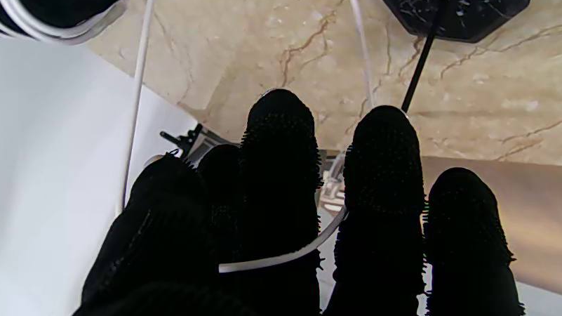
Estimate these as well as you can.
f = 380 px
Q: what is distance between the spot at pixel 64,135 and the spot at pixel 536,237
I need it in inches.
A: ~59.7 inches
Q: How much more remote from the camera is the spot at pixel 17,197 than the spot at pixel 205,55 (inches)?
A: Around 33.0 inches deeper.
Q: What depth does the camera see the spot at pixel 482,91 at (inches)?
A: Roughly 14.2 inches.
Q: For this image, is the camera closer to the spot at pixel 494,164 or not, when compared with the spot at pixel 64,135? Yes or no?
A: Yes
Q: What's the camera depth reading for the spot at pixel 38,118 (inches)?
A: 54.9 inches.
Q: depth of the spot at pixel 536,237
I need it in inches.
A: That's 17.2 inches.
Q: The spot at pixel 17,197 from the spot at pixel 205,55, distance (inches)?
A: Roughly 48.6 inches.
